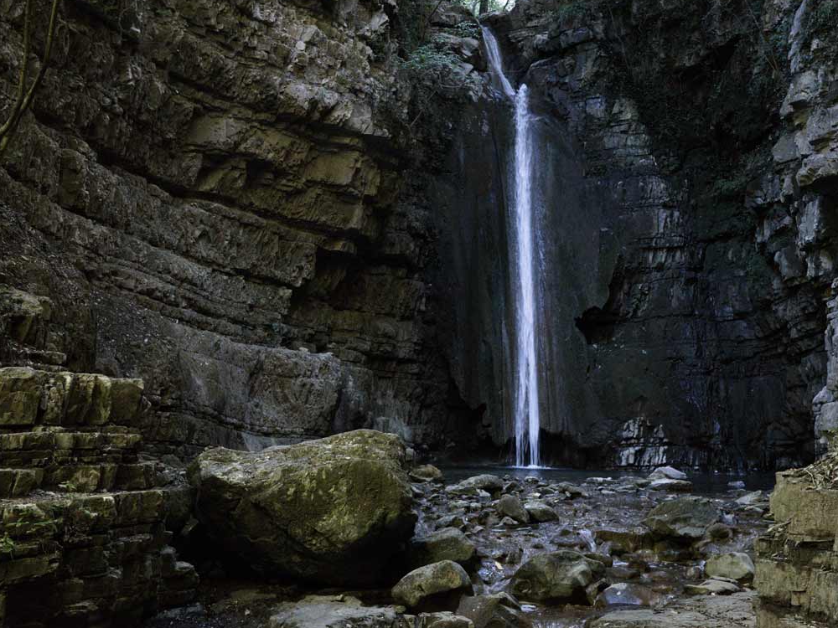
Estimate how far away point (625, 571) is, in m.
8.477
